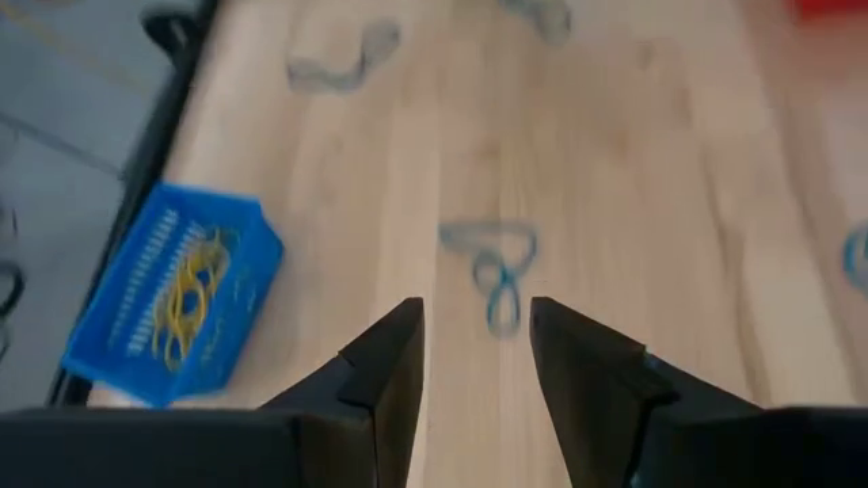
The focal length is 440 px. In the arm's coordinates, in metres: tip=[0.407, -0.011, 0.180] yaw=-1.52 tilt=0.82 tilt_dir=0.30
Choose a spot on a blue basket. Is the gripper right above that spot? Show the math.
Blue basket: at (110, 357)
Going straight down, the gripper lands at: (531, 401)
Error right in the image ≈ -0.313 m
Error up in the image ≈ 0.038 m
Image right, in the arm's axes = (cos(yaw), sin(yaw)) = (cos(-1.52), sin(-1.52)) = (0.051, -0.999)
Image up, in the arm's axes = (-sin(yaw), cos(yaw)) = (0.999, 0.051)
Move = error right × image right + error up × image up = -0.313 × (0.051, -0.999) + 0.038 × (0.999, 0.051) = (0.022, 0.315) m
New position = tip + move = (0.407, -0.011) + (0.022, 0.315) = (0.429, 0.304) m
Distance to move = √(0.022² + 0.315²) = 0.316 m
Lined up (within 0.02 m)? 0.316 ≥ 0.02, so no
